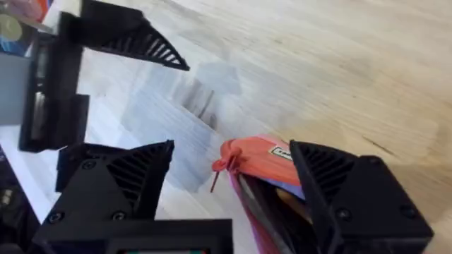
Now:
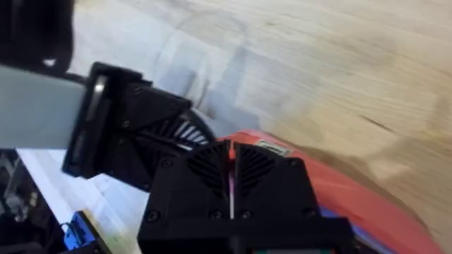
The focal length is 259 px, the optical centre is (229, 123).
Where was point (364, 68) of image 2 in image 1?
[369, 92]
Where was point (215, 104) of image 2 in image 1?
[217, 114]
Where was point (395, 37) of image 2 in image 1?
[399, 66]
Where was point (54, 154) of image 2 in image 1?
[42, 153]
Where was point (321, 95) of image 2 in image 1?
[326, 115]
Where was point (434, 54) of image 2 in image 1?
[436, 85]
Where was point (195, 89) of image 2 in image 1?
[199, 99]
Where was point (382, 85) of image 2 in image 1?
[386, 110]
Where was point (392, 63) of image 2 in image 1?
[396, 89]
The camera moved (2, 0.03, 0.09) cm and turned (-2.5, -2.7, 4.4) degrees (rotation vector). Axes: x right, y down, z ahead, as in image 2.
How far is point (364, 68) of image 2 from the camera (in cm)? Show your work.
In image 1: (369, 92)
Lens distortion: small
Corrected for the turn = (369, 92) rotated by (2.5, 2.7, -4.4) degrees = (383, 68)
Disparity in x = 383 - 364 = 19 px
Pixels from centre = 383 - 229 = 154 px
Depth = (focal length * move right - pixels from centre * move ahead) / disparity = (259 * 2 - 154 * 0.09) / 19 = (518 - 13.86) / 19 = 504.14 / 19 = 26.5 cm
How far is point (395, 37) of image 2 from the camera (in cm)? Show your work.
In image 1: (399, 66)
Lens distortion: small
Corrected for the turn = (399, 66) rotated by (2.5, 2.7, -4.4) degrees = (414, 38)
Disparity in x = 414 - 395 = 19 px
Pixels from centre = 414 - 229 = 185 px
Depth = (focal length * move right - pixels from centre * move ahead) / disparity = (259 * 2 - 185 * 0.09) / 19 = (518 - 16.65) / 19 = 501.35 / 19 = 26.4 cm
